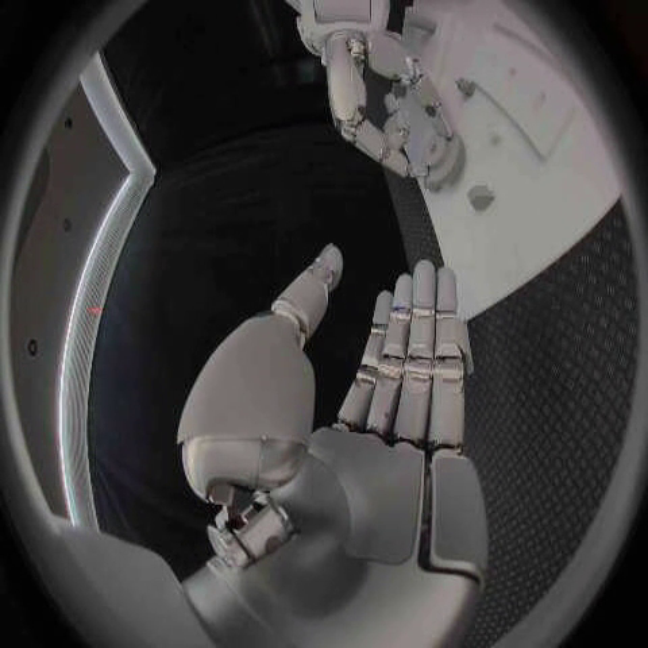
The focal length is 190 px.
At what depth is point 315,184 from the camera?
82.3cm

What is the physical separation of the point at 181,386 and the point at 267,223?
65.4 cm

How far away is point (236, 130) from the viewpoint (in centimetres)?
88.7

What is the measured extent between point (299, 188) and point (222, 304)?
1.865 ft

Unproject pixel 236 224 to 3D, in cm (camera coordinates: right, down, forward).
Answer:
(-41.9, -37.7, 75.8)

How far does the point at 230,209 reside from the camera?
2.550 feet

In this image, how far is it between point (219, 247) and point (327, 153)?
0.717 metres

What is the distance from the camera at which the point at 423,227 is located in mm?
255

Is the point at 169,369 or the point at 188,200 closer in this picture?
the point at 169,369

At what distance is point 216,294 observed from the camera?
0.681m

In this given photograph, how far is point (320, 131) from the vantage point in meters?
0.933

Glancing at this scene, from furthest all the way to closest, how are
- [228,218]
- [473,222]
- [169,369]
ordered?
[228,218], [169,369], [473,222]

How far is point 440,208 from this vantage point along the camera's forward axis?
209mm

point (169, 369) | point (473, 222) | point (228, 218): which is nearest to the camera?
point (473, 222)

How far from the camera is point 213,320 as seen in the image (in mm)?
636

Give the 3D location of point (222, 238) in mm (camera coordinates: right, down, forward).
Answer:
(-484, -323, 742)

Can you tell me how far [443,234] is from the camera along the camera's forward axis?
8.44 inches

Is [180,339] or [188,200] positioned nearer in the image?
[180,339]

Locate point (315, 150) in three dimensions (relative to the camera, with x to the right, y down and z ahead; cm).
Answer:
(-6.7, -80.5, 88.4)

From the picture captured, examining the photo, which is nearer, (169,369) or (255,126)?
(169,369)

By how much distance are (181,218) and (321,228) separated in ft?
2.595

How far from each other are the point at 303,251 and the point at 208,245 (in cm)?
45.8

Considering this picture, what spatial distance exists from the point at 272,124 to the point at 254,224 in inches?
28.02
